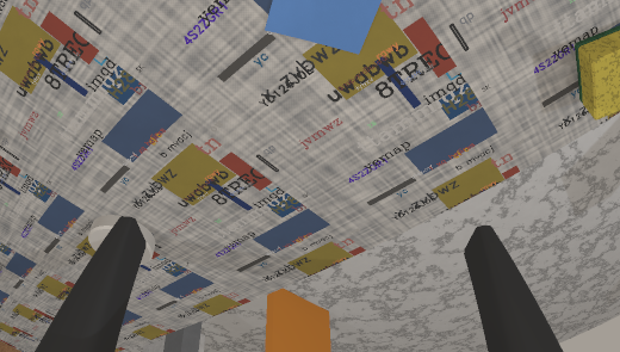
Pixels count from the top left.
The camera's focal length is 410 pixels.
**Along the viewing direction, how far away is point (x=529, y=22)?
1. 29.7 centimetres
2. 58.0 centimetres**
1

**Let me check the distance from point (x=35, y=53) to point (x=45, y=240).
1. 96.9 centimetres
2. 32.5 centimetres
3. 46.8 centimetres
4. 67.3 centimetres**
2

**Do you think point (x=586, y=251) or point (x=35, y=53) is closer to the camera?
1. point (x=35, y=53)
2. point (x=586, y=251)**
1

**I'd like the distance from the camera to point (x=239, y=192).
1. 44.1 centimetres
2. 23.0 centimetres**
1

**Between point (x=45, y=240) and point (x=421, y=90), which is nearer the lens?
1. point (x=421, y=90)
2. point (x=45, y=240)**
1

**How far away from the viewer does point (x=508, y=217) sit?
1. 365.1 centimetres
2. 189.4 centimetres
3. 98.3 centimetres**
2

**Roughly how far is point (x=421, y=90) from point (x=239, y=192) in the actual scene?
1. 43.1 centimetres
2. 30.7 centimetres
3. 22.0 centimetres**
3

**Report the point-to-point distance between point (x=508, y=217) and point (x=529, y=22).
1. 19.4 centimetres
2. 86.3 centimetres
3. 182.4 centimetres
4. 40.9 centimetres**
3

